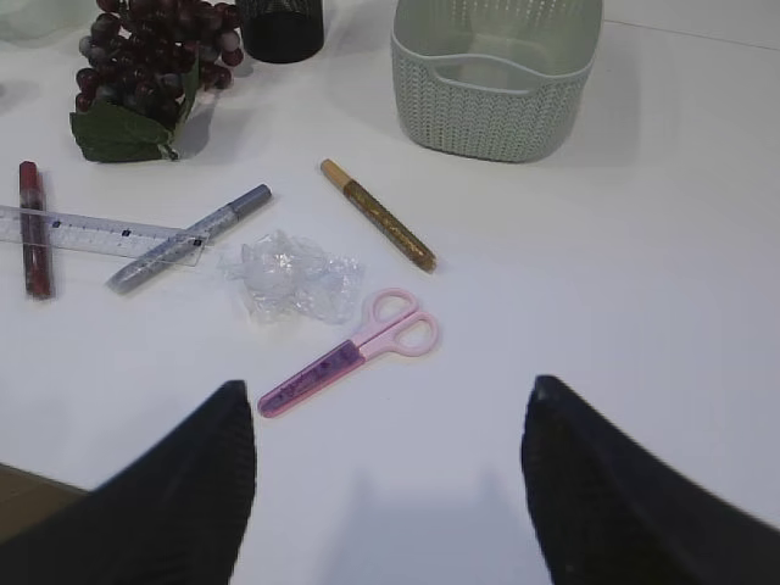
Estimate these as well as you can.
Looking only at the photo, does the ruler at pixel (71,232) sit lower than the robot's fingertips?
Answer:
no
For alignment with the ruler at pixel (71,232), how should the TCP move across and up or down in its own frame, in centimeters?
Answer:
21.1 cm left / 7.4 cm down
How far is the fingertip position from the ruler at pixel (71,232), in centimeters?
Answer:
36.9 cm
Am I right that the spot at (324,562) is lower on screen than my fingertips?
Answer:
yes
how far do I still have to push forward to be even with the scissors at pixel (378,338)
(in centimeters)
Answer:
22.9 cm
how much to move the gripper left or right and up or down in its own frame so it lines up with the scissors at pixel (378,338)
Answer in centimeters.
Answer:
0.2 cm left / 12.4 cm down
